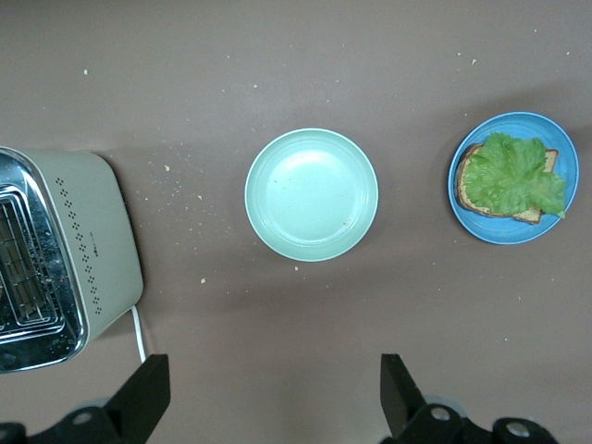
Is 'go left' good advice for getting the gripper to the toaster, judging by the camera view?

Yes

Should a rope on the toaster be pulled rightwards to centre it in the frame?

Yes

